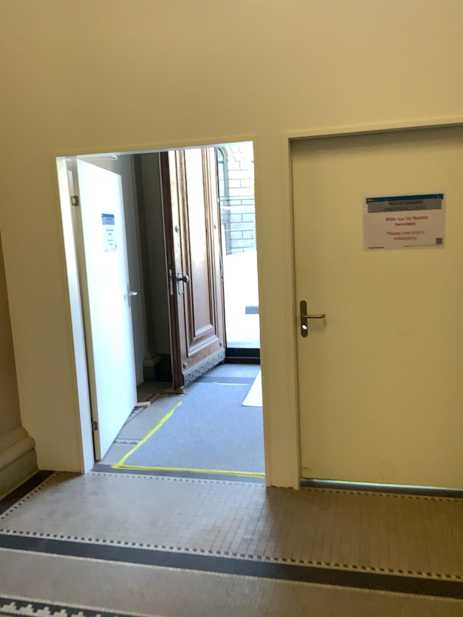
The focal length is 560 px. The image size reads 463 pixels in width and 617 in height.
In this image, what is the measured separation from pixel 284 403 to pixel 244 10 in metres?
2.16

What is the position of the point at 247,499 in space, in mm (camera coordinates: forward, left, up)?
(3217, -89, -1086)

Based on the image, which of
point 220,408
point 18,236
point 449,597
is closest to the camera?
point 449,597

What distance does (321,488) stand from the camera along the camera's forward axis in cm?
334

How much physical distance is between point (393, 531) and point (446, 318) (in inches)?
45.1

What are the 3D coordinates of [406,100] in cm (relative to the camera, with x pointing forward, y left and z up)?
(287, -89, 106)

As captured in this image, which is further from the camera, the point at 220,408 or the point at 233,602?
the point at 220,408

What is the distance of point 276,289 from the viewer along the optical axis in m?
3.17

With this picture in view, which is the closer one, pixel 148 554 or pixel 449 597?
pixel 449 597

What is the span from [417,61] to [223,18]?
1047 millimetres

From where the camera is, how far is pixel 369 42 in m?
2.87

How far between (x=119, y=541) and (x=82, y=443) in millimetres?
979

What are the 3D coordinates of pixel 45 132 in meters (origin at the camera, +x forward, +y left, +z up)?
(3.40, 1.12, 1.06)

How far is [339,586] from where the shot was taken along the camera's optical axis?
7.91ft

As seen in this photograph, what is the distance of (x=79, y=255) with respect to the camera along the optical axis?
3.66 metres

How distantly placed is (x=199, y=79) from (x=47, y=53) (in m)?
0.95

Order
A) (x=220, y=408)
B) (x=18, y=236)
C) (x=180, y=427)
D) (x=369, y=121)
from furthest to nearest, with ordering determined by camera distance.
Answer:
(x=220, y=408), (x=180, y=427), (x=18, y=236), (x=369, y=121)

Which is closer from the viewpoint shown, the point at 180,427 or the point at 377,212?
the point at 377,212

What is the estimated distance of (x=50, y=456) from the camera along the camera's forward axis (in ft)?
12.3

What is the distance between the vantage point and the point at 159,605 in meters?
2.34

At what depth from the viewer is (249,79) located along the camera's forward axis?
3.05 m

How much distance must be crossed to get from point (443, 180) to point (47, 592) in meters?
2.75

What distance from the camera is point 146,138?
3249mm
